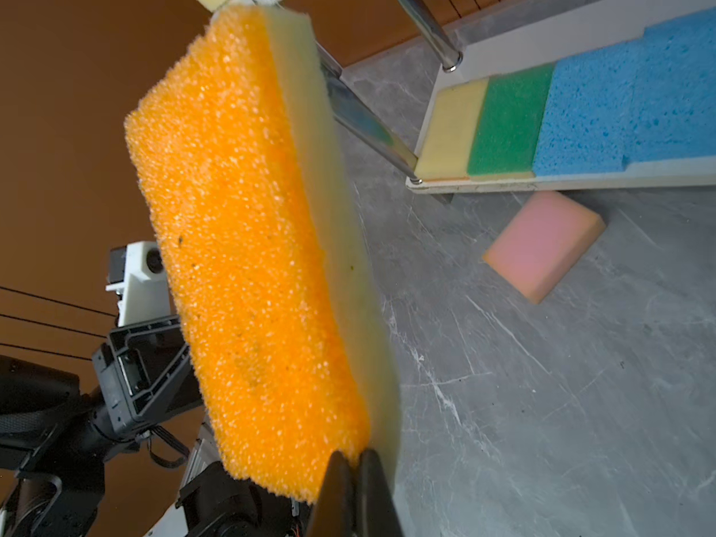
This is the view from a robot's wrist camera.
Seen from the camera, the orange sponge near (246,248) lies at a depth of 0.099m.
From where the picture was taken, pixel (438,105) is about 0.478m away.
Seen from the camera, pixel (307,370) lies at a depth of 0.092m.
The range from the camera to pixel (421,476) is 0.443m.
